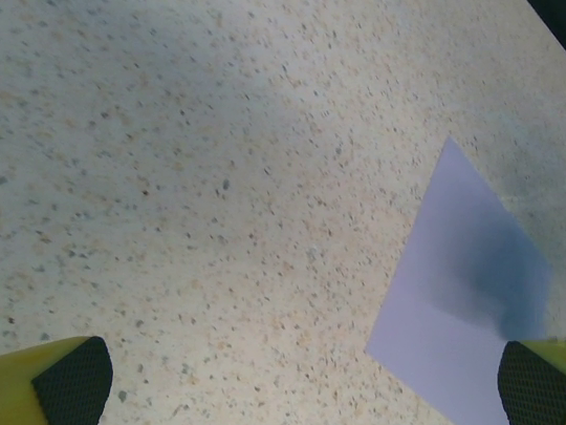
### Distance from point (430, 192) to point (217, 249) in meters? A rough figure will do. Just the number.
0.18

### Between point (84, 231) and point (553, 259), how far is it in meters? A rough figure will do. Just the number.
0.44

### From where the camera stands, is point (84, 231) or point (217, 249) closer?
point (84, 231)

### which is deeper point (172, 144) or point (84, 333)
point (172, 144)

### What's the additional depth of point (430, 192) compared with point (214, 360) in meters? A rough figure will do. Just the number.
0.12

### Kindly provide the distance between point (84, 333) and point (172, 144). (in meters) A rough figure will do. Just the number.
0.09

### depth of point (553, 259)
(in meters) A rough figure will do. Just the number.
0.41

